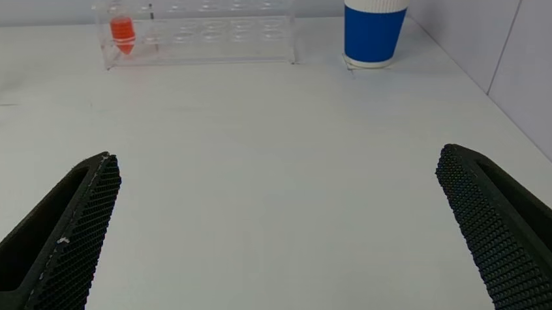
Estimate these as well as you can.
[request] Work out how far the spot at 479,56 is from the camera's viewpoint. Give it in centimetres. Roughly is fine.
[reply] ~48 centimetres.
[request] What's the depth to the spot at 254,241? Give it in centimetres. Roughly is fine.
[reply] ~29 centimetres.
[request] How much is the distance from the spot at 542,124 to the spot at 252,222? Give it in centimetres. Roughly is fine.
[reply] ~27 centimetres.
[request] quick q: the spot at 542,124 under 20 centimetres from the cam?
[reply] No.
